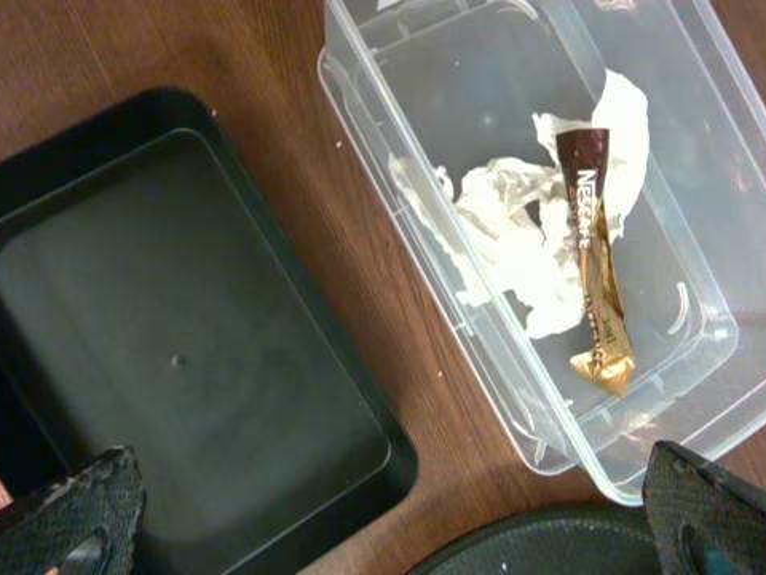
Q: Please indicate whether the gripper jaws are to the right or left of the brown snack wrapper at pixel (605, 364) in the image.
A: left
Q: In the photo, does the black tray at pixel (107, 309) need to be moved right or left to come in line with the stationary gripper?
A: right
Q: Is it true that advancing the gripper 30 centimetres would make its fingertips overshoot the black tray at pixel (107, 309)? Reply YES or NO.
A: YES
